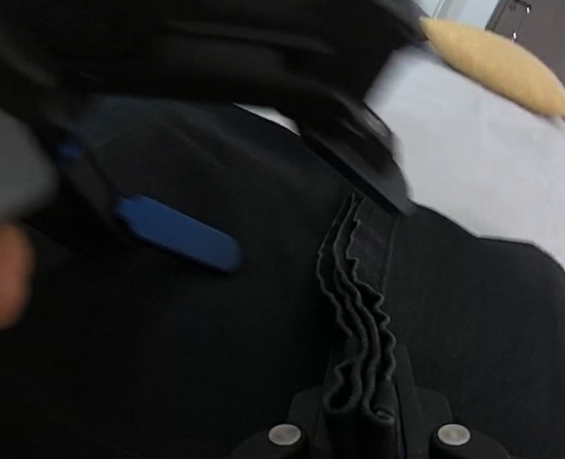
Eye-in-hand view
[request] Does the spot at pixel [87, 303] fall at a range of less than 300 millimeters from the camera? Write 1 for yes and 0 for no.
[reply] 1
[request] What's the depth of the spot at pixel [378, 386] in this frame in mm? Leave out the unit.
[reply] 95
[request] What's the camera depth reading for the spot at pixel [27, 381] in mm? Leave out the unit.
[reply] 119
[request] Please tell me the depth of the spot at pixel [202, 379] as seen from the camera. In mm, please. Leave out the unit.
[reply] 139
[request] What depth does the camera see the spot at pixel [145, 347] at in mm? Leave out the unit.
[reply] 142
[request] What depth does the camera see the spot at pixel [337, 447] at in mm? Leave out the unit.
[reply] 80
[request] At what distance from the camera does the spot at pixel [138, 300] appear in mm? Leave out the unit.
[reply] 154
